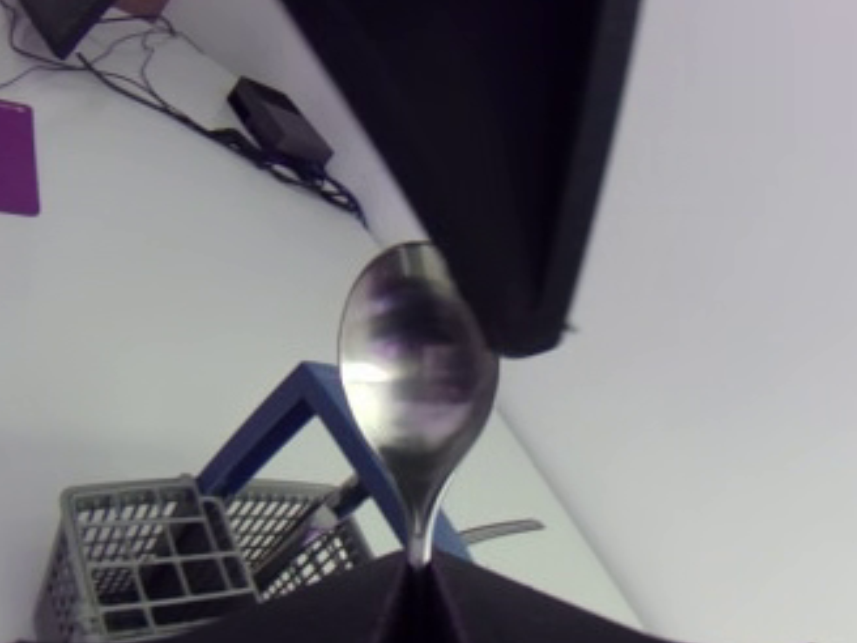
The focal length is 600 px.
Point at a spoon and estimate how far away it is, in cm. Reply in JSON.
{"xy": [416, 362], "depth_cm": 10.9}
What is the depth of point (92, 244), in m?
0.483
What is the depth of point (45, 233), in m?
0.446
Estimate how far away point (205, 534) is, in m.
0.233
